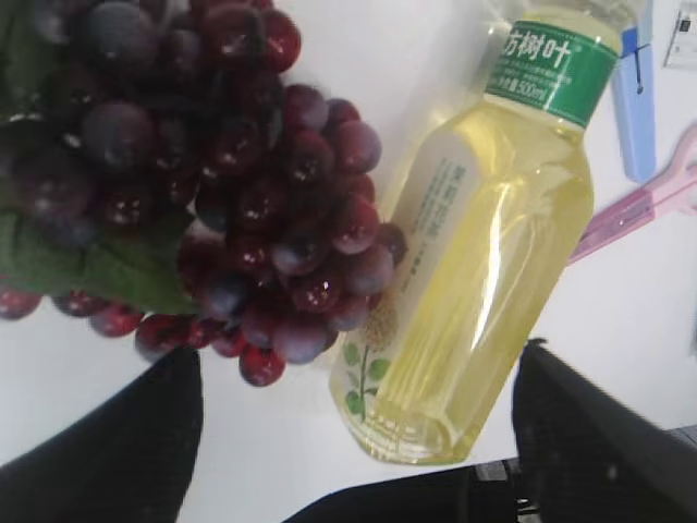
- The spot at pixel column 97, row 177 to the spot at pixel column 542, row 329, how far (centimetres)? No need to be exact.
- Somewhere around 25 cm.
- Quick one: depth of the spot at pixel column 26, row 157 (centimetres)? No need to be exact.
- 13 cm, roughly.
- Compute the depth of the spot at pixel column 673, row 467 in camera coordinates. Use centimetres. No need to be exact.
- The camera is 7 cm from the spot at pixel column 673, row 467.
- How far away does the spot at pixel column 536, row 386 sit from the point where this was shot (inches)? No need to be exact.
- The camera is 4 in from the spot at pixel column 536, row 386.
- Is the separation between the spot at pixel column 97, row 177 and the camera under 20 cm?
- yes
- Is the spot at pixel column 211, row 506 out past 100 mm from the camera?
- yes
